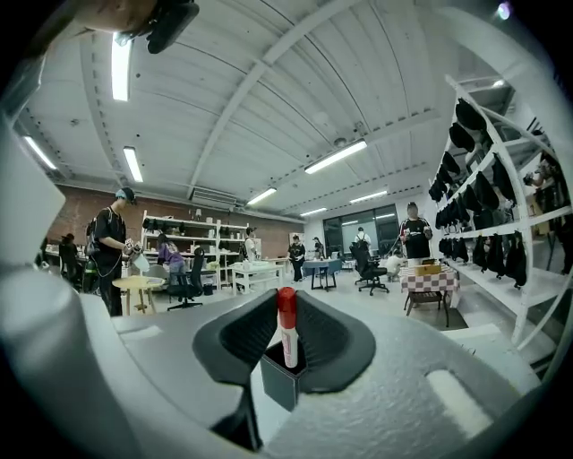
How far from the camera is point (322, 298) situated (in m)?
2.600

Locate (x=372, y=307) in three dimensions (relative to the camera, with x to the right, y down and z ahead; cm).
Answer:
(140.0, 132.8, 181.9)

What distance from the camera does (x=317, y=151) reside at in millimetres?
2363

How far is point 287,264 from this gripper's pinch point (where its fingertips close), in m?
5.300

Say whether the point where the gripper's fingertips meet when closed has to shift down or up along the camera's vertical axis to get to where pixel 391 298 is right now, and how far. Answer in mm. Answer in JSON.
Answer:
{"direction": "down", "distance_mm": 1257}

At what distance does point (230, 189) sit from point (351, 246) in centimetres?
363.5

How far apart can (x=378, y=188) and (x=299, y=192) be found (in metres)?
2.524

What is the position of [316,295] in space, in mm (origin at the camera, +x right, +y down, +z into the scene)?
(645, 1550, 2812)

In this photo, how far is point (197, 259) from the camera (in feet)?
6.728

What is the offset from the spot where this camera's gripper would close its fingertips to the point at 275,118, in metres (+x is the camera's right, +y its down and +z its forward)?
(-0.172, -1.599, 1.539)

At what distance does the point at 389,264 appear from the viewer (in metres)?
2.866

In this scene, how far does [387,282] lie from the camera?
9.279 ft

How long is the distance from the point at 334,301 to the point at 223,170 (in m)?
3.600

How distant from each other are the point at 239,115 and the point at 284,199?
10.564ft

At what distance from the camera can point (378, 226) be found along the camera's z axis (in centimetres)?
439.3

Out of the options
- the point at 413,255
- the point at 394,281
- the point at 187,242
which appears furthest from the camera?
the point at 187,242

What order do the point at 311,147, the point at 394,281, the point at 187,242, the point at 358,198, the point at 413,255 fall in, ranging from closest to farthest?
the point at 413,255 < the point at 311,147 < the point at 394,281 < the point at 187,242 < the point at 358,198

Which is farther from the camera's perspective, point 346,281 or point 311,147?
point 346,281

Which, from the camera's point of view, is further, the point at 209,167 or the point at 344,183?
the point at 344,183

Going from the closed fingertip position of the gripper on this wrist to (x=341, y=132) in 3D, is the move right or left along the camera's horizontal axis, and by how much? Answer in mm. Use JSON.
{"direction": "right", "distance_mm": 893}

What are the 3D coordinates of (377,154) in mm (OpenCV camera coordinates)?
(1906, -1524, 2375)

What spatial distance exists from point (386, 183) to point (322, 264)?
9.783 feet

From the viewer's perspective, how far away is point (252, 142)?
2.056 metres

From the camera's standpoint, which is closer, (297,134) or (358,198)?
(297,134)

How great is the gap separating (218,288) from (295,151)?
12.657 feet

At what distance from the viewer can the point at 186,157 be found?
2.135 meters

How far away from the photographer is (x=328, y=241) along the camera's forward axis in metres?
4.977
